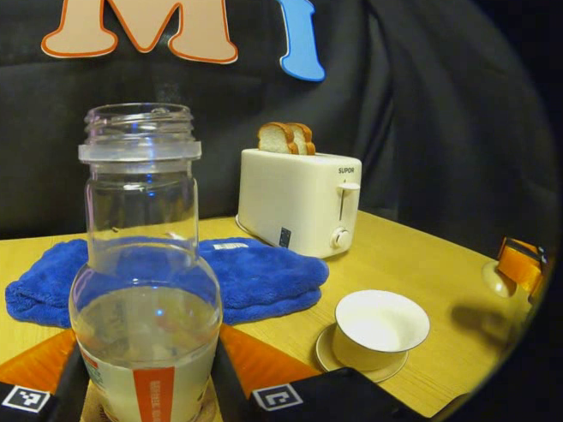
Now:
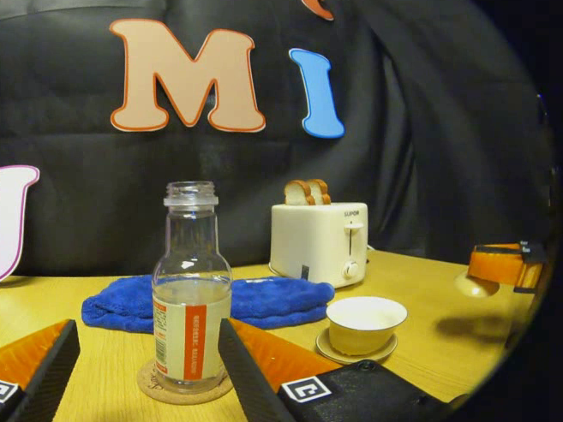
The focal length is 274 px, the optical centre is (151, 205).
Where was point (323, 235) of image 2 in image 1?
[310, 194]
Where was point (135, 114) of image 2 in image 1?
[74, 37]
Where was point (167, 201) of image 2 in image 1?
[86, 152]
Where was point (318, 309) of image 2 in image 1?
[309, 294]
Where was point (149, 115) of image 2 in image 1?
[92, 39]
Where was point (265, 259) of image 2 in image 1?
[231, 212]
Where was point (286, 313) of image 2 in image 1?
[271, 302]
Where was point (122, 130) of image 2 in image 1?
[57, 57]
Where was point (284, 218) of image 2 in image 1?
[259, 166]
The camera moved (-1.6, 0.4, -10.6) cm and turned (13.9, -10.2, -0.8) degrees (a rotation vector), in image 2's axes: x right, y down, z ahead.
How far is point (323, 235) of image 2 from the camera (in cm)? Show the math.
In image 1: (310, 194)
Lens distortion: too large to triangulate
Depth by eye ≈ 36.0 cm
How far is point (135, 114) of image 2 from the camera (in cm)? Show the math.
In image 1: (74, 37)
Lens distortion: too large to triangulate
Depth by eye ≈ 53.4 cm
